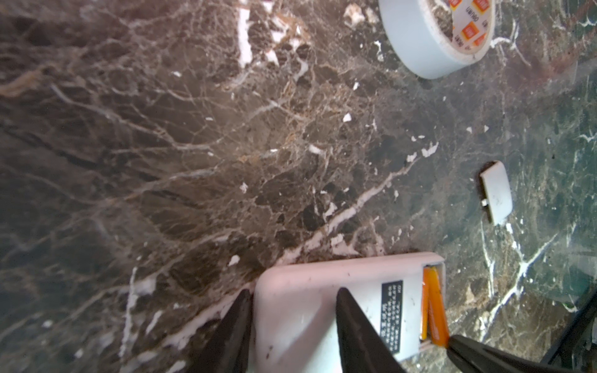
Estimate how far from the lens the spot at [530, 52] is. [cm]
around 23.5 centimeters
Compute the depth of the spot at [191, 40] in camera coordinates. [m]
around 0.089 meters
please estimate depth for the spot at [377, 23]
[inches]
around 5.3 inches
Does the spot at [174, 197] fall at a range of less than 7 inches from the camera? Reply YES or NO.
YES
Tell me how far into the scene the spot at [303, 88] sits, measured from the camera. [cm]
around 11.2 centimeters
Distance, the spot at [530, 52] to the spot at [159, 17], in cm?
around 36.4 centimeters
